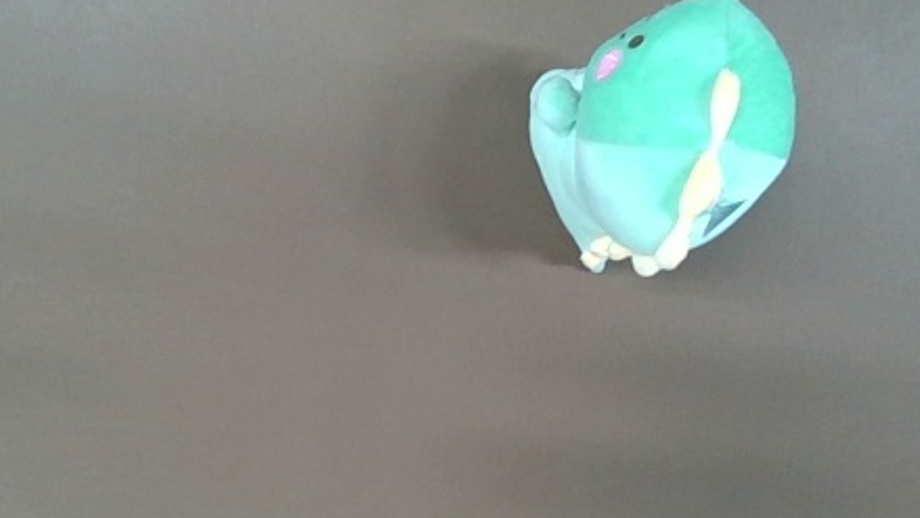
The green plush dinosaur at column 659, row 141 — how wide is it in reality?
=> 107 millimeters
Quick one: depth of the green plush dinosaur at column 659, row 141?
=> 377 millimeters
